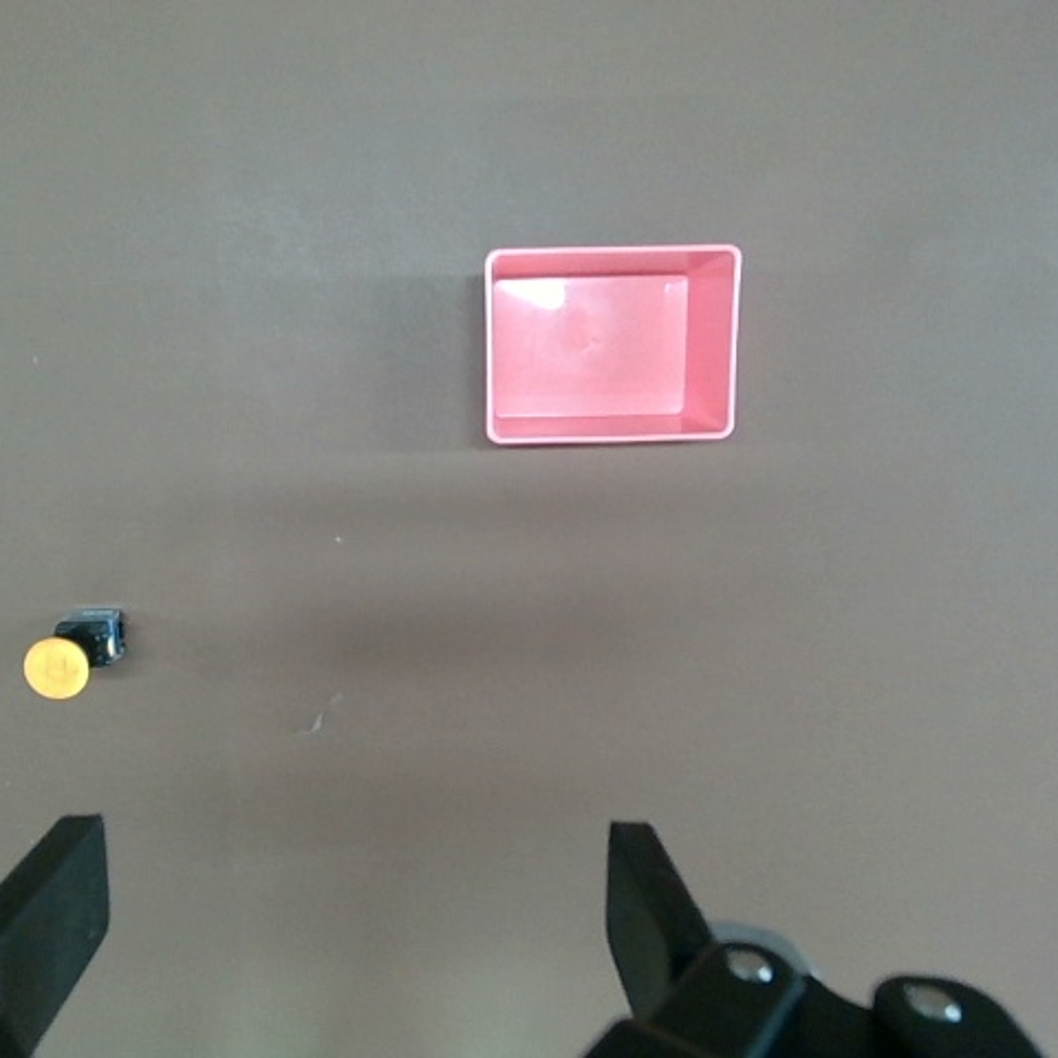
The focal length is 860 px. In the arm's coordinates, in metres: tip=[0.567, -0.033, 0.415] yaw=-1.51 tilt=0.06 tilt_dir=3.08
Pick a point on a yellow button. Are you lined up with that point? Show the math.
Yellow button: pixel (56, 662)
Spot straight below the gripper: (404, 513)
Error right in the image ≈ -0.210 m
Error up in the image ≈ -0.077 m
Image right, in the arm's axes = (cos(yaw), sin(yaw)) = (cos(-1.51), sin(-1.51)) = (0.061, -0.998)
Image up, in the arm's axes = (-sin(yaw), cos(yaw)) = (0.998, 0.061)
Move = error right * image right + error up * image up = -0.210 * (0.061, -0.998) + (-0.077) * (0.998, 0.061) = (-0.090, 0.205) m
Goal = tip + move = (0.567, -0.033) + (-0.090, 0.205) = (0.477, 0.172) m
Distance to move = sqrt((-0.090)^2 + 0.205^2) = 0.224 m
Lined up (within 0.02 m)? 0.224 >= 0.02, so no
